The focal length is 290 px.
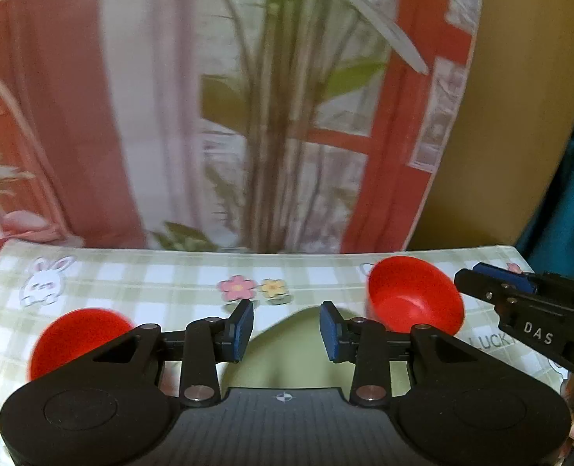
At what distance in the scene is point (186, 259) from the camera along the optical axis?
0.339 m

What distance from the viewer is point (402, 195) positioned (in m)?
0.353

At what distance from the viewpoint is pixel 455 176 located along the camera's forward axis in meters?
0.339

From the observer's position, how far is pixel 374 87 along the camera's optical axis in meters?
0.262

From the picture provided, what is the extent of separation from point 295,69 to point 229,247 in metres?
0.250

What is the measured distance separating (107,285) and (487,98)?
50.2 cm

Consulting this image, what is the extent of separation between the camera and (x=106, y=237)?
35.8 cm

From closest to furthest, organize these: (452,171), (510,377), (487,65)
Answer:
(510,377)
(487,65)
(452,171)

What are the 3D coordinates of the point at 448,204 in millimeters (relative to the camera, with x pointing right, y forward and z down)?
(229, 371, -40)

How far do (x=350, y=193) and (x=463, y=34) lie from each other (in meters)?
0.243

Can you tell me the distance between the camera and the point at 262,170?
12.62 inches

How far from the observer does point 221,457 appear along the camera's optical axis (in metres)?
0.039

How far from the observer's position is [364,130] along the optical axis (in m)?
0.296

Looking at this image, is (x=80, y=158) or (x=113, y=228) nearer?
(x=80, y=158)

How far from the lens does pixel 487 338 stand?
0.268 meters

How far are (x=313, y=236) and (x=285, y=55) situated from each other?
0.784 feet

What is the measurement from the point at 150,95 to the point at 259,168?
5.63 inches

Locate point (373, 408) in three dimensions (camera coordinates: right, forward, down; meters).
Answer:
(0.019, 0.054, 0.039)

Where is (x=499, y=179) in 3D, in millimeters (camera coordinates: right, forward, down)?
(315, 344, -80)

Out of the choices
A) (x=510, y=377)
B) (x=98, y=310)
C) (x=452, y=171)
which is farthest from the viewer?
(x=452, y=171)

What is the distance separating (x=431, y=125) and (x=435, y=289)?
0.185 meters

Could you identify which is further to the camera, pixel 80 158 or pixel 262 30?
pixel 80 158

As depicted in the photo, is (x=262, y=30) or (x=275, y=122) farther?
(x=275, y=122)
